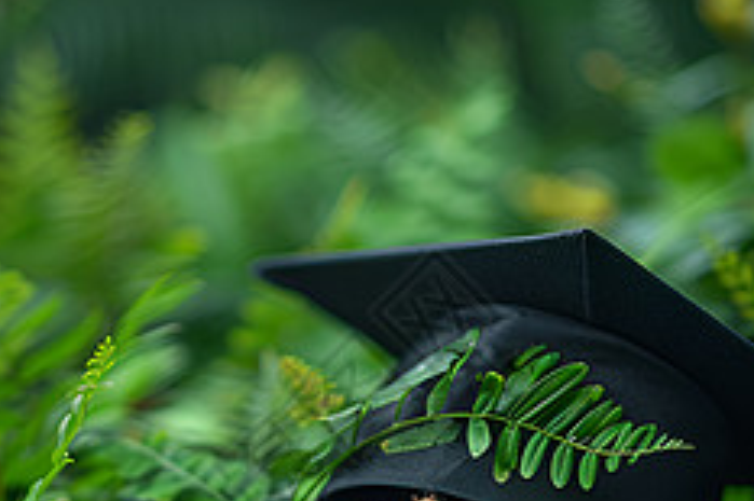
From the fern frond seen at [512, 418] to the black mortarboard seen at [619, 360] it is 67 mm.
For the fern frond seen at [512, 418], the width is 53 mm.
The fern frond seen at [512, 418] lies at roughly 828 mm from the camera.
